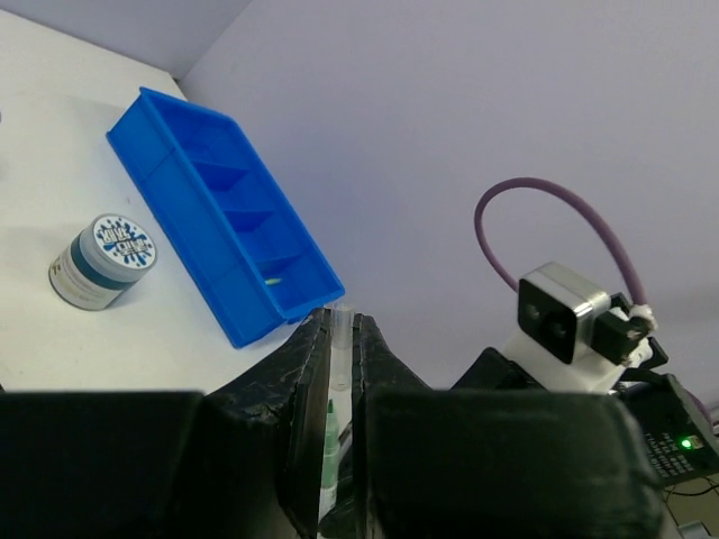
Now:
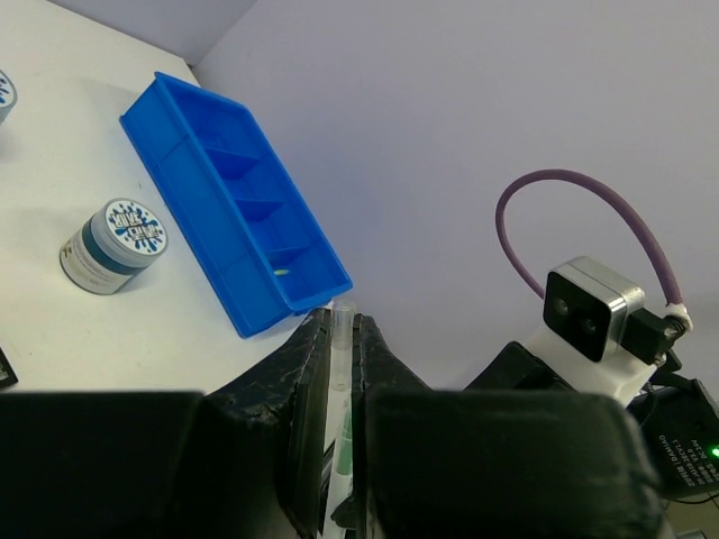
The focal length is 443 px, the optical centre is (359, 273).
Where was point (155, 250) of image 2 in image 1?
[144, 264]
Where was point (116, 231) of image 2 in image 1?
[104, 247]
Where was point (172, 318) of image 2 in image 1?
[164, 331]
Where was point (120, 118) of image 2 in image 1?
[107, 134]
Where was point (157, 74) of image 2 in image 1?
[142, 89]
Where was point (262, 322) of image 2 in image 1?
[255, 332]
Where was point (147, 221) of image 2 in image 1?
[136, 236]
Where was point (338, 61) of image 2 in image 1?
[323, 70]
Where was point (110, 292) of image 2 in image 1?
[101, 308]
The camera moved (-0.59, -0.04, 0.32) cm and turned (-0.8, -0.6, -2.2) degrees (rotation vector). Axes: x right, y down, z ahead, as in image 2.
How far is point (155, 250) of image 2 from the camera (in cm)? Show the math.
Match in image 1: (144, 264)
Lens distortion: small
Corrected for the turn = (144, 264) rotated by (0.8, 0.6, 2.2) degrees = (150, 250)
Disparity in x = 150 - 155 = -5 px, too small to triangulate
Estimated depth ≈ 39.8 cm
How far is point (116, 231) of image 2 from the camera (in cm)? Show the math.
Match in image 1: (104, 247)
Lens distortion: small
Corrected for the turn = (104, 247) rotated by (0.8, 0.6, 2.2) degrees = (111, 231)
Disparity in x = 111 - 116 = -5 px, too small to triangulate
Estimated depth ≈ 37.2 cm
